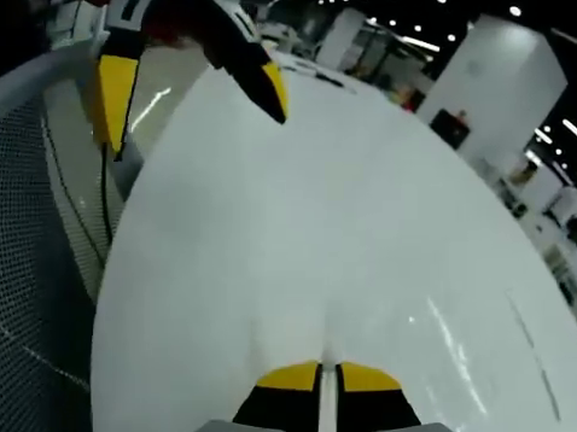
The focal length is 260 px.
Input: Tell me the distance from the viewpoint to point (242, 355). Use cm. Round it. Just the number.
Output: 15
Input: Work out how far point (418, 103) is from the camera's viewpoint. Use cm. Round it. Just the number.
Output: 255
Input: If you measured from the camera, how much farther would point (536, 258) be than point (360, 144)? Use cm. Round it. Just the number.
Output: 8
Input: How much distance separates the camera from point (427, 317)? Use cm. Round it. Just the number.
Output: 23
